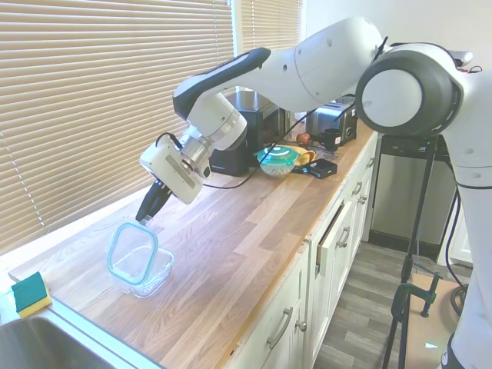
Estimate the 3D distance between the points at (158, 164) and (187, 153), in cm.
7.8
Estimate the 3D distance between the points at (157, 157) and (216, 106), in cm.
16.7
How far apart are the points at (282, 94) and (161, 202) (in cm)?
38.6
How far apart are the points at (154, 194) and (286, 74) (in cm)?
39.9
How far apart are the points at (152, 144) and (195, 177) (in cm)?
14.8
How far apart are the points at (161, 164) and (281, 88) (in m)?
0.317
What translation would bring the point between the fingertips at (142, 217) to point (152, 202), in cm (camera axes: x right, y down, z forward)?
2.5, -3.6, -0.6
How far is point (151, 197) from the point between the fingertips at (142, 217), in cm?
5.1
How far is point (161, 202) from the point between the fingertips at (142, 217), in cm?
5.4
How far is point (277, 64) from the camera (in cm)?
50.7
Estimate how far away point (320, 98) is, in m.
0.512
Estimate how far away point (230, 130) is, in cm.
66.2
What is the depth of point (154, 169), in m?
0.662
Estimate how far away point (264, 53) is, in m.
0.519
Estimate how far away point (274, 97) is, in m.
0.531
